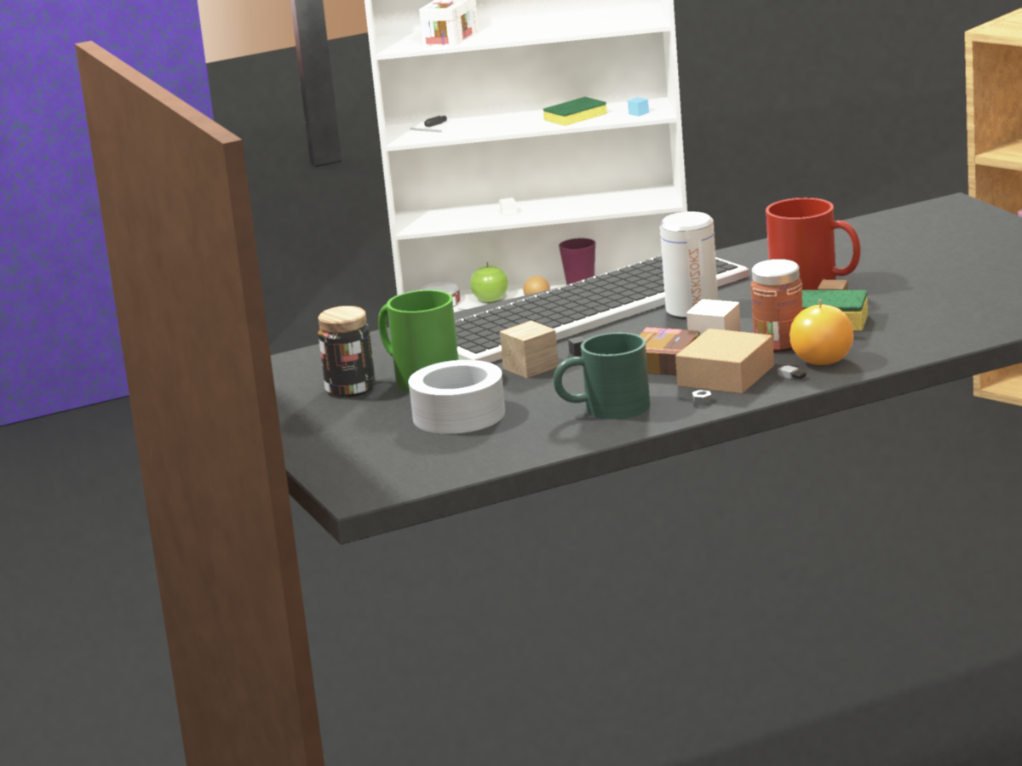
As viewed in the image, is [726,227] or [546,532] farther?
[726,227]

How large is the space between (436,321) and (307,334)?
2242mm

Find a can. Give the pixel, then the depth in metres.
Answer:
[688, 261], 3.116 metres

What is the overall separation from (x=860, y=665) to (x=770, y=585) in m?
0.302

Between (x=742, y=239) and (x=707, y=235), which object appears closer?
(x=707, y=235)

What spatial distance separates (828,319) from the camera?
9.602ft

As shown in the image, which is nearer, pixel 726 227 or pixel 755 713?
pixel 755 713

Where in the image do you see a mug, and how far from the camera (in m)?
[808, 239], 3.152 m

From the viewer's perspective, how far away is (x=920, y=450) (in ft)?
14.261

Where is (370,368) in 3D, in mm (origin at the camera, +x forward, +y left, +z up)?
(3003, 167, 17)

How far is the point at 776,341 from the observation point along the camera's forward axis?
300.4cm

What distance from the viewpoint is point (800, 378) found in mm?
2920

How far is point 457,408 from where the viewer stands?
2.855 meters

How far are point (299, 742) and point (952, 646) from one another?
1.280 meters

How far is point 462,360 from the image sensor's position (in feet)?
9.669

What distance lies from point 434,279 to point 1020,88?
1.399m

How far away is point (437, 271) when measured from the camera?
5.309 meters

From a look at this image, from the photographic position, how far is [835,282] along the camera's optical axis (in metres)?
3.133

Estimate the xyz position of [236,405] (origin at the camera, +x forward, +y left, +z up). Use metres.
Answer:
(2.658, 0.290, -0.024)
